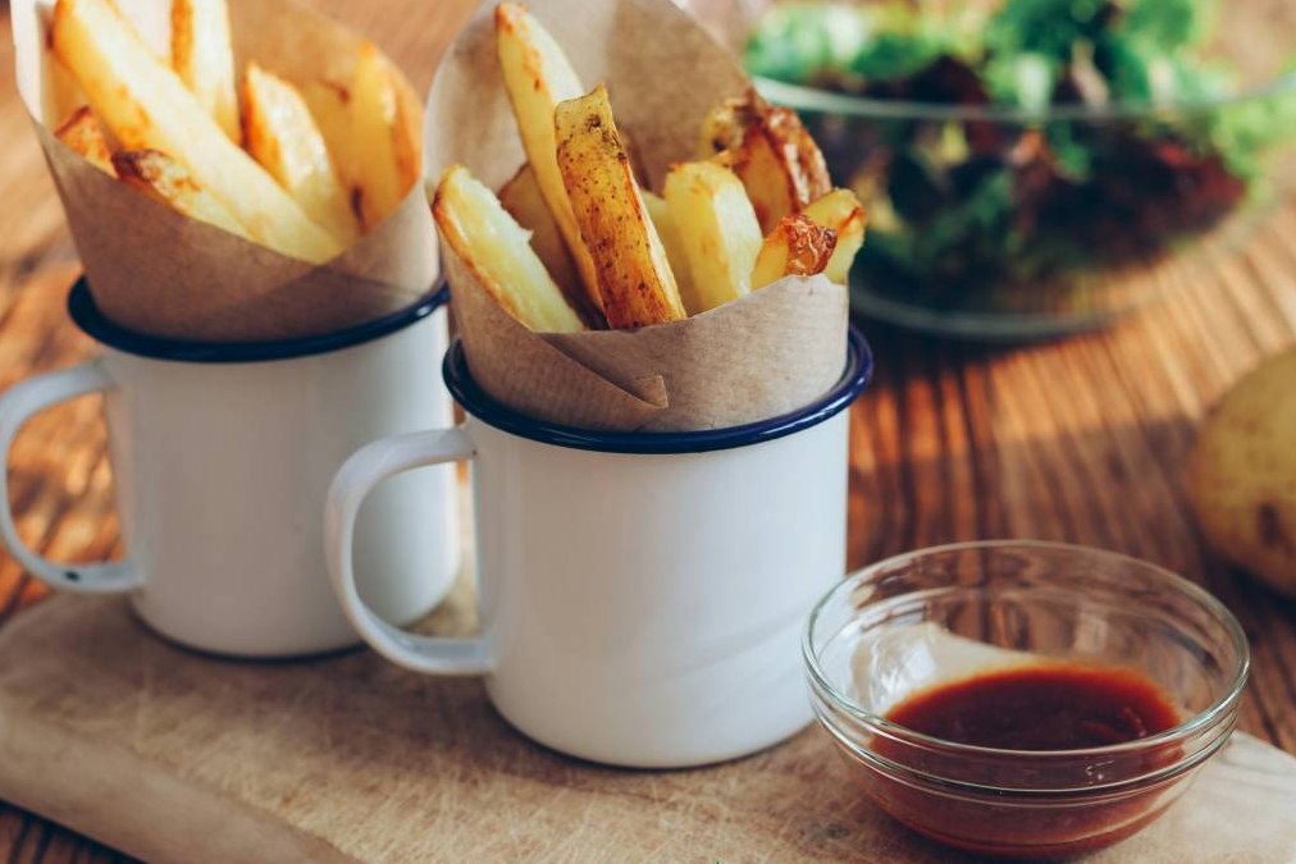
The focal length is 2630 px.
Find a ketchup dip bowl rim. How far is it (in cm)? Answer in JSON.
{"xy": [912, 740], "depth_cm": 52.4}
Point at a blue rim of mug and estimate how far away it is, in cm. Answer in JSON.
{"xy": [661, 438], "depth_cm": 53.0}
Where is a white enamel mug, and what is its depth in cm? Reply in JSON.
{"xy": [630, 574], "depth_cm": 54.7}
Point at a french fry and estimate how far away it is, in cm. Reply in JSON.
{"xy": [614, 214], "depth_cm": 51.4}
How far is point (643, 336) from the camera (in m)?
0.516
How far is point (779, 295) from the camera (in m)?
0.518
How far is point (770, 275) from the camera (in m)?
0.524
